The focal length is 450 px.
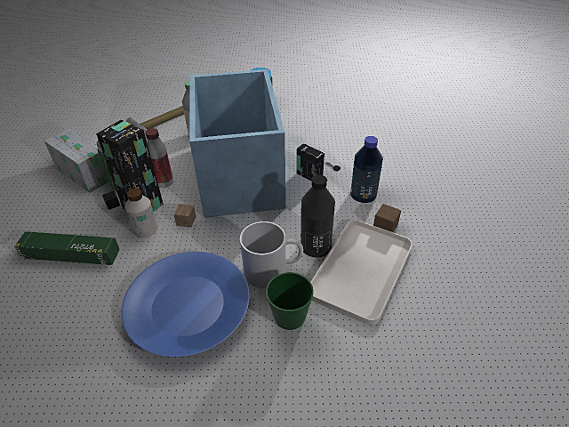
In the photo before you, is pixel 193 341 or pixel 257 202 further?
pixel 257 202

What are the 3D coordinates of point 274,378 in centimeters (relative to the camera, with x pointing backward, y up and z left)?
(-78.7, -28.9, 1.8)

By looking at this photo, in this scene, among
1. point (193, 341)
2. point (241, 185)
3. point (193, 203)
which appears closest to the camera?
point (193, 341)

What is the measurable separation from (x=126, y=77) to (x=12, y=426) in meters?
1.222

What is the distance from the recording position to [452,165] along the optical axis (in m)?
1.218

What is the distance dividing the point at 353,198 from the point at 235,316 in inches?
17.44

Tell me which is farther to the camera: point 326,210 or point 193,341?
point 326,210

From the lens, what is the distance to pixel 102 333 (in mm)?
857

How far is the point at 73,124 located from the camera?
4.580ft

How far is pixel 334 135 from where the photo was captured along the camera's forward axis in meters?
1.331

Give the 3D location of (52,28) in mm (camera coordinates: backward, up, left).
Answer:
(-1965, 812, 1015)

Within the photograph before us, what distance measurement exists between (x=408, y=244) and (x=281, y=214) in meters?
0.304

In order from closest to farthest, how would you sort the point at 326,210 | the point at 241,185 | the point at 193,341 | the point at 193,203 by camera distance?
the point at 193,341 → the point at 326,210 → the point at 241,185 → the point at 193,203

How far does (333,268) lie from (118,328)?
44.8cm

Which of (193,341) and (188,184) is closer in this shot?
(193,341)

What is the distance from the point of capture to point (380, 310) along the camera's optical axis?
881mm

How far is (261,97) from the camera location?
3.960 feet

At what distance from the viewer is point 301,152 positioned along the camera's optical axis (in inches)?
44.89

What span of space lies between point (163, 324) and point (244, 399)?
222mm

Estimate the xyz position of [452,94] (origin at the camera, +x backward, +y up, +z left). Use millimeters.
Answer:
(-1497, 396, -559)

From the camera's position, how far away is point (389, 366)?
0.799 meters

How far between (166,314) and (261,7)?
1.703m

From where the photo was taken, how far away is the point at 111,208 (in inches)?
43.66
